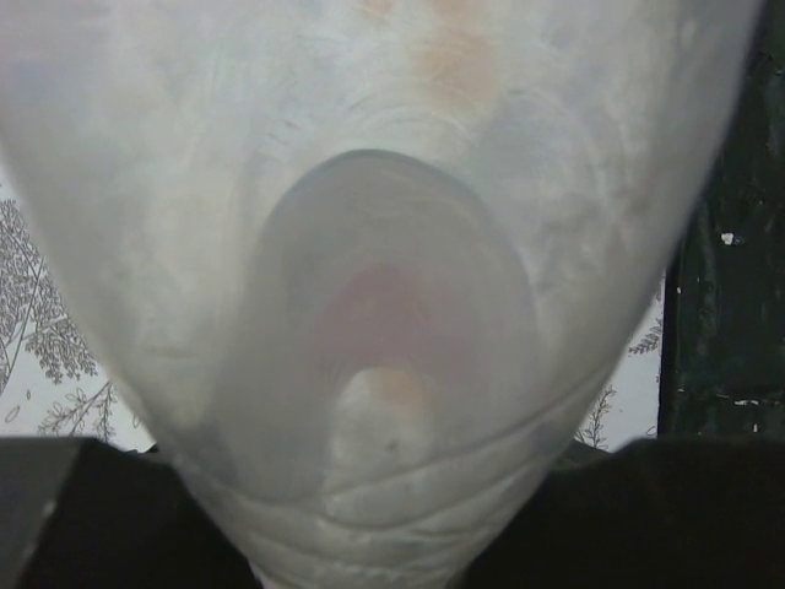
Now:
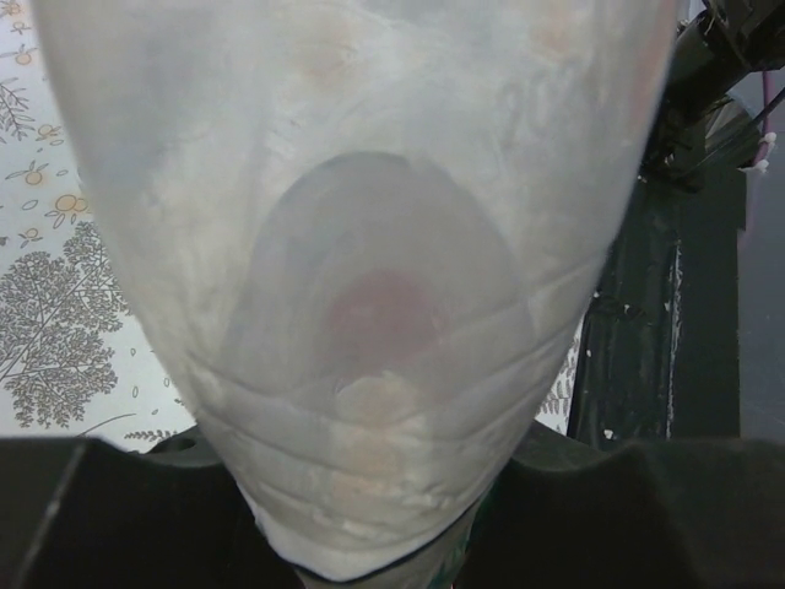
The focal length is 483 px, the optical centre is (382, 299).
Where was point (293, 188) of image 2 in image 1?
moved
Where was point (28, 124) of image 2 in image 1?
out of view
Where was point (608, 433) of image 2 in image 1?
[727, 238]
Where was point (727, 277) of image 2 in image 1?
out of view
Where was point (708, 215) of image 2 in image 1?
out of view
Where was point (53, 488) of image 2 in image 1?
on the gripper
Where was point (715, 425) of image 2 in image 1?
out of view
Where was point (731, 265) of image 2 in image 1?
out of view
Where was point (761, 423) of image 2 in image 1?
out of view
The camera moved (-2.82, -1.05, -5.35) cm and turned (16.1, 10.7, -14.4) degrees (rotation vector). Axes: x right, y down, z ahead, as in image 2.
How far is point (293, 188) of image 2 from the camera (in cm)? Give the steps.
Match in image 1: it moved, so can't triangulate
Depth by eye ~ 5.4 cm
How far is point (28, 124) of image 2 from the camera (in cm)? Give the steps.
Match in image 1: out of view, so can't triangulate
Depth by eye ~ 28.4 cm
